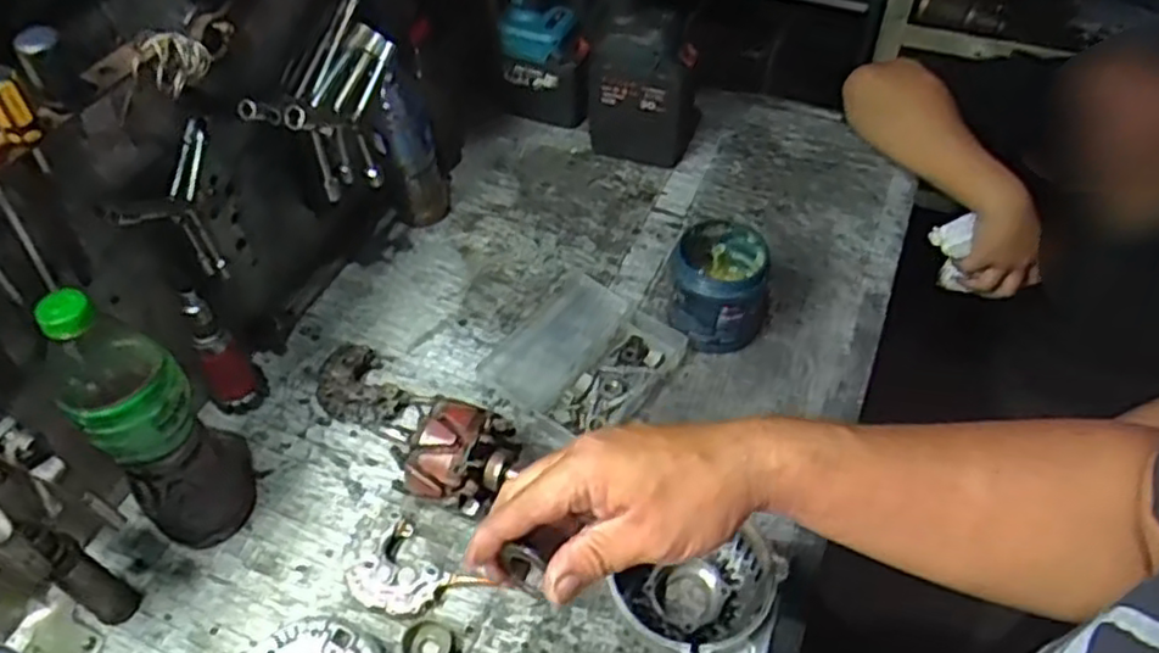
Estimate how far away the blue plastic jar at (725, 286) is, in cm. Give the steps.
Endpoints: (718, 219), (718, 353)
Physical size ~ 13.3 cm
Apparent size = 353 - 219 = 134 px
Focal length ~ 830 px
Distance from the camera = focal length * physical size / apparent size = 830 * 13.3 / 134 = 82.4 cm
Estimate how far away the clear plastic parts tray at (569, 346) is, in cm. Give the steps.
Endpoints: (654, 317), (537, 434)
Physical size ~ 16.5 cm
Apparent size = sqrt((654 - 537)**2 + (434 - 317)**2) = 165 px
Distance from the camera = focal length * physical size / apparent size = 830 * 16.5 / 165 = 83.0 cm
